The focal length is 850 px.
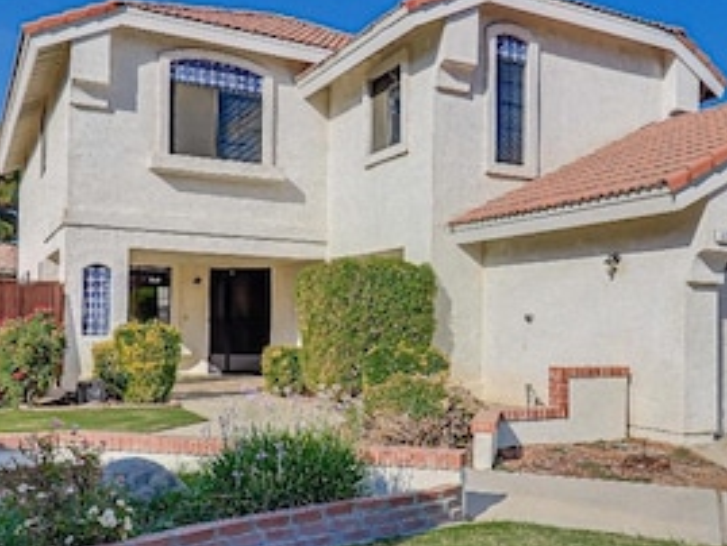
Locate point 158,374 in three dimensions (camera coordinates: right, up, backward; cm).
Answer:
(-352, -176, -1556)

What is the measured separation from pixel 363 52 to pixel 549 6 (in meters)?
3.57

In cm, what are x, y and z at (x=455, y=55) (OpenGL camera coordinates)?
(161, 375, -1445)

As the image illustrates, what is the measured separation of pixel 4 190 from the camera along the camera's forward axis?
123 feet

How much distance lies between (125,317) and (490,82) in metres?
8.46

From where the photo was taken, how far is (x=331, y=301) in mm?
14980

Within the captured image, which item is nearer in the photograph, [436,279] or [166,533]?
[166,533]

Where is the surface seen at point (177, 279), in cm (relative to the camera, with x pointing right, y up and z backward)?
(-460, -14, -2228)

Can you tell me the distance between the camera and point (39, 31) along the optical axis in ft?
55.8

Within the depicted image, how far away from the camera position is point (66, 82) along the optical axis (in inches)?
704

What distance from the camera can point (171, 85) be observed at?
1770cm

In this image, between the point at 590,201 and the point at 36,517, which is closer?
the point at 36,517

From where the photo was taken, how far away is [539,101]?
15608mm

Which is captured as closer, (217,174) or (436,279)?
(436,279)

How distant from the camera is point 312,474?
23.4 feet

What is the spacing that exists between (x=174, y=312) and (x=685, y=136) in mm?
13811

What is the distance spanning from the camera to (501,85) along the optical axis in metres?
15.3

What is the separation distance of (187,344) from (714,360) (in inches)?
570

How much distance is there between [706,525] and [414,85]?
32.8ft

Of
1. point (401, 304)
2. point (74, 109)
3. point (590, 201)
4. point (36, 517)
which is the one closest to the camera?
point (36, 517)

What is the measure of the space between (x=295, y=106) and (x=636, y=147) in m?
7.75

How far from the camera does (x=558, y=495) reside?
8.43m

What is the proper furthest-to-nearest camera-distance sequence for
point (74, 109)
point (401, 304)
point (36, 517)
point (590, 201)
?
1. point (74, 109)
2. point (401, 304)
3. point (590, 201)
4. point (36, 517)
